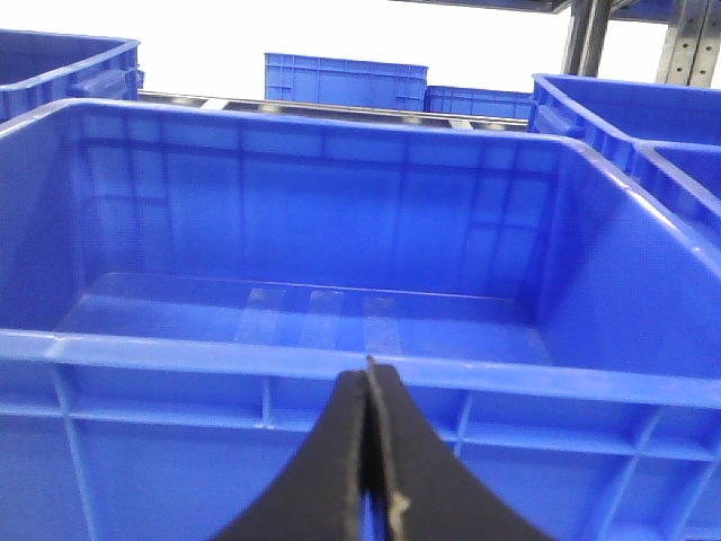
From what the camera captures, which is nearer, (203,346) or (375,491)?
(375,491)

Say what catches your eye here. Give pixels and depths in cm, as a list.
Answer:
- empty blue box (337, 358): 18.3 cm

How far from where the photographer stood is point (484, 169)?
0.444 m

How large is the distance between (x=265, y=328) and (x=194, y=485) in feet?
0.758

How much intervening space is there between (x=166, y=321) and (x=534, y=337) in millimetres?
297

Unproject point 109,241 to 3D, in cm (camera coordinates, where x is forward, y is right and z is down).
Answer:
(47.7, -21.9, -1.4)

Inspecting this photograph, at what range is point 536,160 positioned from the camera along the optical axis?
44.0cm

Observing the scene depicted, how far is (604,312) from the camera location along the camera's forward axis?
357 mm

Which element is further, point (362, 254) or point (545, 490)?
point (362, 254)

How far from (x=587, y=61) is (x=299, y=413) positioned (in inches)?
45.01

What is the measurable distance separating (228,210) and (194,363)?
0.302 meters

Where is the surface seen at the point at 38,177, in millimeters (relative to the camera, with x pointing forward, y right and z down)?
(388, -228, -57)

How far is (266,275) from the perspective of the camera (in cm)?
49.0

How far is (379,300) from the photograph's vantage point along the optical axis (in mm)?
483

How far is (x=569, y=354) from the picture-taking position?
0.402 metres

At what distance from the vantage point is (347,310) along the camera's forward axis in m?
0.466

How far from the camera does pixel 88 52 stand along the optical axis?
0.673 m

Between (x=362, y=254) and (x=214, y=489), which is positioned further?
(x=362, y=254)
